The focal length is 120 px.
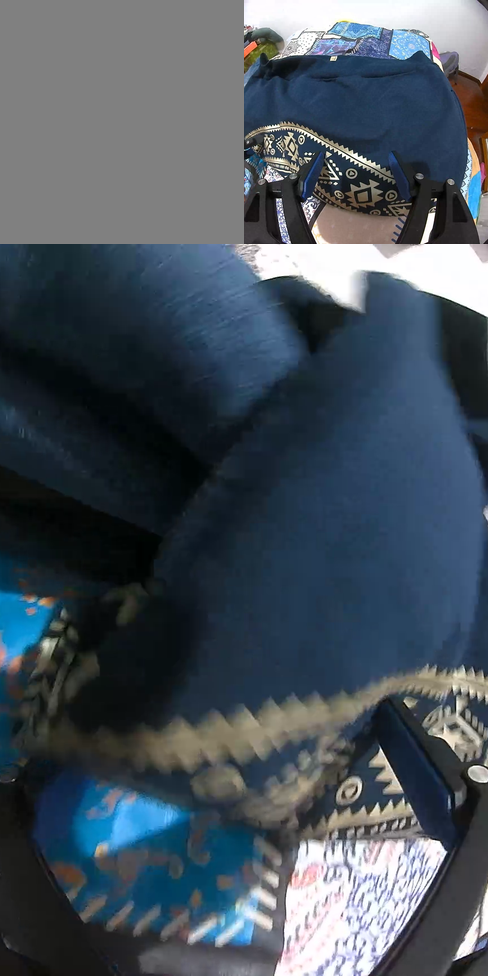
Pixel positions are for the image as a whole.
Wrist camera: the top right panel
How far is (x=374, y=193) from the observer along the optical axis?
0.325ft

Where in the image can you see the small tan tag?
[333,58]

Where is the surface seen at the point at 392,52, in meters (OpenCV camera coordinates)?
(0.113, -0.277, 0.399)

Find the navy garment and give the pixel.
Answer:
[351, 101]

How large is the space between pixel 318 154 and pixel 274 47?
1782 mm

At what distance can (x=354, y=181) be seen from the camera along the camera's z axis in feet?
0.341

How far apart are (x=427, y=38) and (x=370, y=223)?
2.319ft

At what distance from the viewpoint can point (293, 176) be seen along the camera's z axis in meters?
0.065

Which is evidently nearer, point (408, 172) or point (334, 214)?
point (408, 172)

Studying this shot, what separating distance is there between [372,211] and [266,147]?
0.190m

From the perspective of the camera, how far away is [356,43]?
14.59 inches

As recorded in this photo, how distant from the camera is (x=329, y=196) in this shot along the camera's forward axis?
0.107m

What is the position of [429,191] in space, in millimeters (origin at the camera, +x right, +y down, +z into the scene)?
(42, 43, 56)

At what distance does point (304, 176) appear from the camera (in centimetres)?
6.6

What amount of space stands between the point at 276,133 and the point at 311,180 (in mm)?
120

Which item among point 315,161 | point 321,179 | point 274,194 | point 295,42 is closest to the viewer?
point 274,194

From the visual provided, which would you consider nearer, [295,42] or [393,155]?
[393,155]

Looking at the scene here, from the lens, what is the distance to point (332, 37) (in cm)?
39.2

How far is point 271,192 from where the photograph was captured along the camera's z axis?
0.159ft
